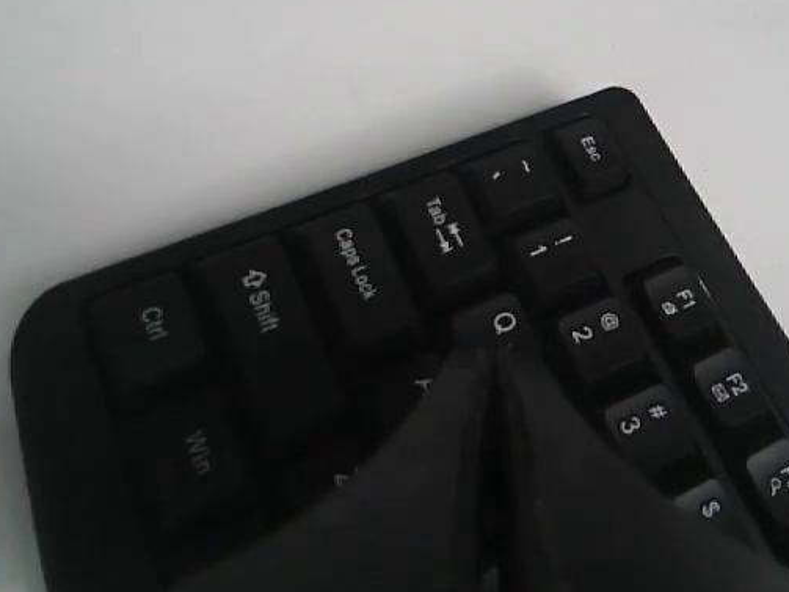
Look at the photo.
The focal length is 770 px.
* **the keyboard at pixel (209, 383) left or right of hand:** Left.
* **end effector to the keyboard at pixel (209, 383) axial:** 2.2cm.
